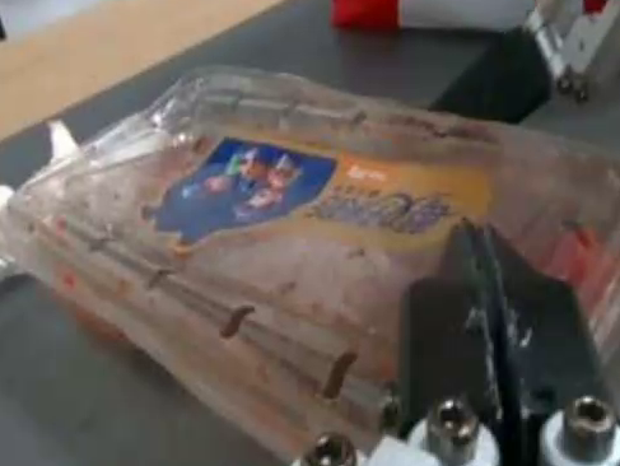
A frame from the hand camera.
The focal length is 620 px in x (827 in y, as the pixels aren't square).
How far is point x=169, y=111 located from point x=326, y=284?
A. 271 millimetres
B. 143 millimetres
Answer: B. 143 millimetres
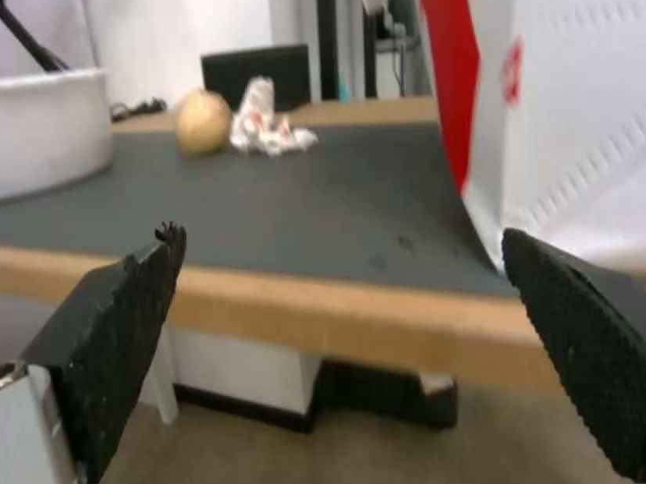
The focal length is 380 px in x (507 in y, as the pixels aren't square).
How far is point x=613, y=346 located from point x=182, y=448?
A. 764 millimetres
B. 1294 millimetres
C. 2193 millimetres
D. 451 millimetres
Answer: B. 1294 millimetres
